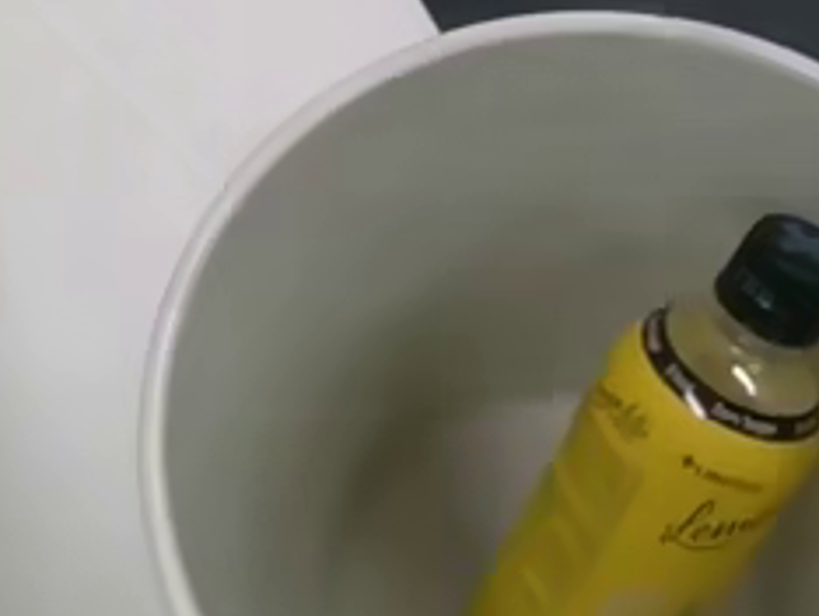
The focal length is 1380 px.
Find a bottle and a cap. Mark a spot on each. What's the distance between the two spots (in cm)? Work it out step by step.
Bottle: at (684, 449), depth ≈ 35.7 cm
Cap: at (785, 278), depth ≈ 35.1 cm
Gap in the image plane ≈ 5.1 cm
Depth gap = 35.7 - 35.1 = 0.6 cm
Straight-line distance = sqrt(gap in the image plane^2 + depth gap^2) = sqrt(5.1^2 + 0.6^2) = 5.1 cm
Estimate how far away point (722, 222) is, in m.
0.40
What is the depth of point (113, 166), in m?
0.60
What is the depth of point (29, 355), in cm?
56.2
